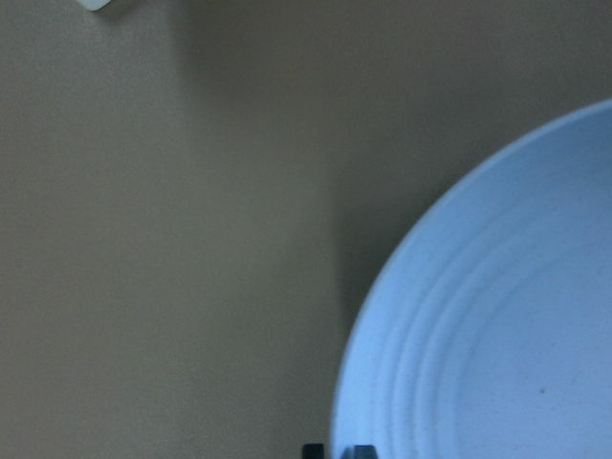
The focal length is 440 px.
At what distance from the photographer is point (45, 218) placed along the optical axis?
0.182 meters

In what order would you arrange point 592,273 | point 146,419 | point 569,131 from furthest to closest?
point 146,419 > point 592,273 > point 569,131

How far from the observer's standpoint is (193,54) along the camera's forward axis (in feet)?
0.572

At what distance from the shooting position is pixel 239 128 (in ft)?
0.568

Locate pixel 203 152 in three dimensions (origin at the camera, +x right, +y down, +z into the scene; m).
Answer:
(-0.041, -0.031, 0.175)

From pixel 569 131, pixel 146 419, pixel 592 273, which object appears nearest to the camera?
pixel 569 131

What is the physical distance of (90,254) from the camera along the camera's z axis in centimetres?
18.0

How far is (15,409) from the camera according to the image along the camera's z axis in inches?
7.29

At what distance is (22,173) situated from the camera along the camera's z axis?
0.183 meters

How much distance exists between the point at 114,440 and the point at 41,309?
0.061 meters

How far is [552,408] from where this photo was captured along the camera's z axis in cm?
16.1

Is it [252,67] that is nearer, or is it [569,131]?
[569,131]

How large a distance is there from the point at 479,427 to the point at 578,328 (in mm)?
51

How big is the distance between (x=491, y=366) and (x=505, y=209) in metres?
0.058

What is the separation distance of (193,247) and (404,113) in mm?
96

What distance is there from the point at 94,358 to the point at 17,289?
1.71 inches

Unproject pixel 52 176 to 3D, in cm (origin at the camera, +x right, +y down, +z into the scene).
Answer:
(-10.4, -2.3, 18.1)

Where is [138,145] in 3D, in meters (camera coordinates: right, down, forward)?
(-0.067, -0.034, 0.177)

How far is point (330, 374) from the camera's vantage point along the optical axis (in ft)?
0.563

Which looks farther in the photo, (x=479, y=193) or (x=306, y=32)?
(x=306, y=32)

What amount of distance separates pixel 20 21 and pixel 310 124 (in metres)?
0.128

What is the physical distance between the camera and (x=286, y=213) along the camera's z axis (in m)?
0.172
